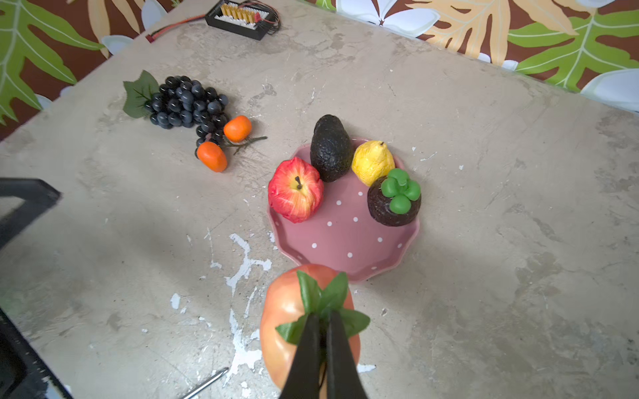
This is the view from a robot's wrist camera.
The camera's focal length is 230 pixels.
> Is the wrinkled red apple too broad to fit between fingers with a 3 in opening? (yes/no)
No
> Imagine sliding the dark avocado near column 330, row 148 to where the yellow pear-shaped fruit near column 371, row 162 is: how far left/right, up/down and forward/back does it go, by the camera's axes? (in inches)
2.0 in right, 0.6 in down, 0.0 in forward
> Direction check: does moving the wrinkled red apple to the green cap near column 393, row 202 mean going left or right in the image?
Right
